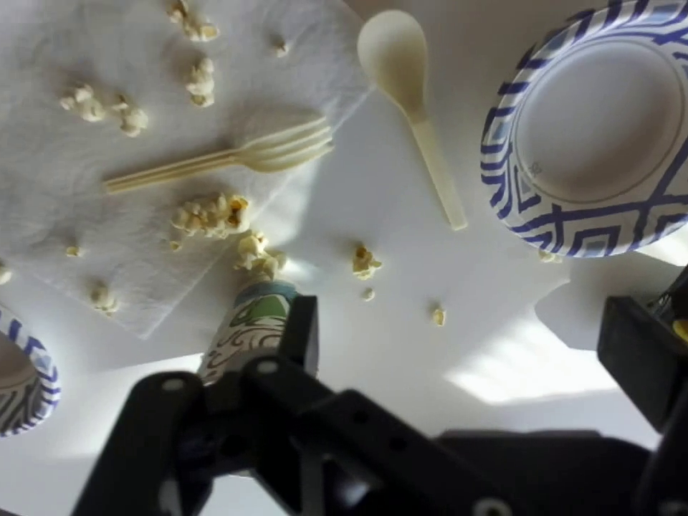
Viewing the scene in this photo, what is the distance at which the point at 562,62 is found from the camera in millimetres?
305

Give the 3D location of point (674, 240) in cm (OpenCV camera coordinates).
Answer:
(23.8, -1.3, 37.4)

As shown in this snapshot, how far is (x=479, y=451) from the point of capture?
9.2 centimetres

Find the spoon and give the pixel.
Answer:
(423, 129)

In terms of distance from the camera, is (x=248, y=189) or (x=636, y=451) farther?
(x=248, y=189)

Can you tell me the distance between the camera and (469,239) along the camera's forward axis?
375 millimetres

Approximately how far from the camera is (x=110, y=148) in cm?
34.3

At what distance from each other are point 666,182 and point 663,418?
0.250 metres

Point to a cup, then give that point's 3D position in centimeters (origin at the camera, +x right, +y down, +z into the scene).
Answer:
[247, 325], at (-5.8, 4.1, 32.1)

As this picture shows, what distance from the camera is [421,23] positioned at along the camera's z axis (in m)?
0.300

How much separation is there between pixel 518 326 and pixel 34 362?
1.250ft

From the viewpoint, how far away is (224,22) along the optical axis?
300 millimetres

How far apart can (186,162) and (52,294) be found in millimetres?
165

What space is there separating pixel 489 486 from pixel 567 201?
31.8 centimetres

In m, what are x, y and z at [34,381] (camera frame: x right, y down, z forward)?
(-0.258, 0.103, 0.445)

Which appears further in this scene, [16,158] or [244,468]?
[16,158]

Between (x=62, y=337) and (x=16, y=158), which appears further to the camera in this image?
(x=62, y=337)

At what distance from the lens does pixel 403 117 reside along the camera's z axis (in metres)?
0.329

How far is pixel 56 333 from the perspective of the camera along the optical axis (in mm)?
434
